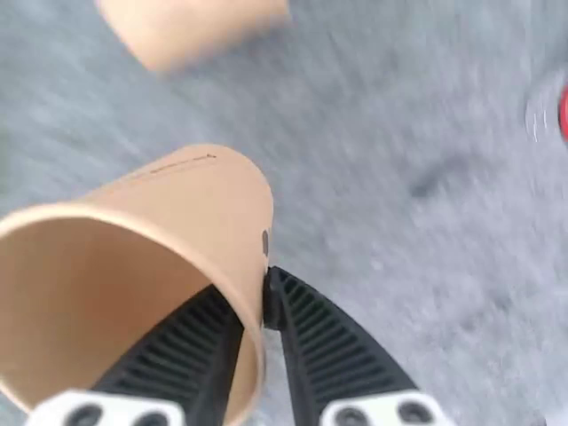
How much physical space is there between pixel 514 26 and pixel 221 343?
295 millimetres

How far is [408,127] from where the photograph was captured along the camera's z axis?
27.9cm

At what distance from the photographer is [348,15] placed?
10.41 inches

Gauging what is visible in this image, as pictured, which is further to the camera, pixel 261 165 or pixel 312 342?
pixel 261 165

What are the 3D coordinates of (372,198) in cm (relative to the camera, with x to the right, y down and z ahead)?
(5.6, -1.1, 28.2)

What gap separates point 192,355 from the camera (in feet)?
0.299

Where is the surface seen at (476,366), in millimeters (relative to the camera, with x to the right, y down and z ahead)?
(138, 115, 302)

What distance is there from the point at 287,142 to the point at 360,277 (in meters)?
0.109

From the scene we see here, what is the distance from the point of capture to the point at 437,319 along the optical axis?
29.6cm

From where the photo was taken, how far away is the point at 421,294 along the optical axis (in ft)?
0.962

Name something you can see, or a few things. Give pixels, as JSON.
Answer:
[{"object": "paper cup", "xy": [204, 204]}]

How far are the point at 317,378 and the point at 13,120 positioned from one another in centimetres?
26.5

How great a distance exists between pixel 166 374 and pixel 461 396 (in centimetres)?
28.6

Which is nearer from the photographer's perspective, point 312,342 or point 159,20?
point 312,342

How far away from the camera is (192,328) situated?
0.100 metres

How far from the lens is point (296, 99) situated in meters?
0.268

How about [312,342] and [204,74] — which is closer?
[312,342]

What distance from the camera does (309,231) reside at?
0.279 m
